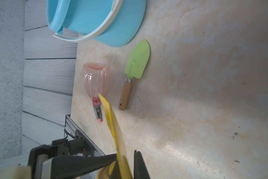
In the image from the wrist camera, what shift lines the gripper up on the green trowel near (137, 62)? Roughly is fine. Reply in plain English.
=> It needs 0.02 m to the right and 0.04 m up.
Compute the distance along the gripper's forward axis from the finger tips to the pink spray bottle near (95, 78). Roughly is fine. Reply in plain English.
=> I'd say 0.23 m.
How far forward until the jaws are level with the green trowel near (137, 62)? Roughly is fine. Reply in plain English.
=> 0.21 m from the fingertips.
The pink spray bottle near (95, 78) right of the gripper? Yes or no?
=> No.
